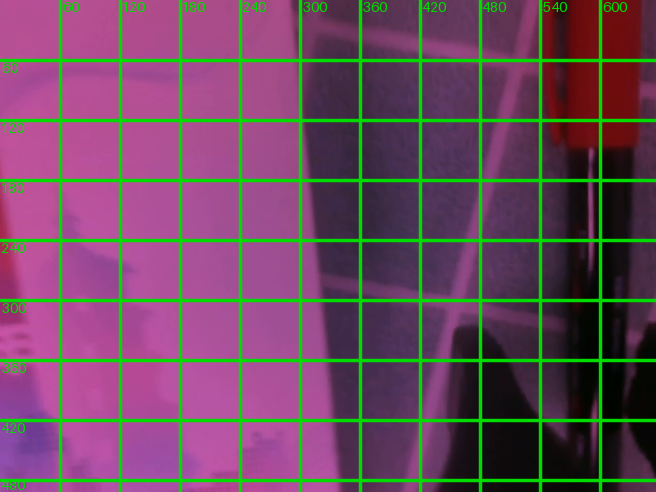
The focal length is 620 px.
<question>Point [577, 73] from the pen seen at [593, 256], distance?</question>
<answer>My estimate is 0.037 meters.</answer>
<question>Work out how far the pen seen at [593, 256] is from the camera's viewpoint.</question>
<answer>It's roughly 0.130 meters from the lens.</answer>
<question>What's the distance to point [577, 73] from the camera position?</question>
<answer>It's 0.125 meters away.</answer>
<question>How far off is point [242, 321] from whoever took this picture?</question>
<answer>Estimated at 0.116 meters.</answer>
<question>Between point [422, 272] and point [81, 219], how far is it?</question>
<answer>That's roughly 0.072 meters.</answer>
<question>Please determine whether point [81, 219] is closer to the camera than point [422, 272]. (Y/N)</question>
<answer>Y.</answer>
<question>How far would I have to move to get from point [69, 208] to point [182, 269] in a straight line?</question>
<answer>It comes to 0.022 meters.</answer>
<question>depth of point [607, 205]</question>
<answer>It's 0.127 meters away.</answer>
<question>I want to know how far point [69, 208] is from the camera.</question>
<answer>I'd estimate 0.111 meters.</answer>
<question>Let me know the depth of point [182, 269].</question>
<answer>Around 0.114 meters.</answer>
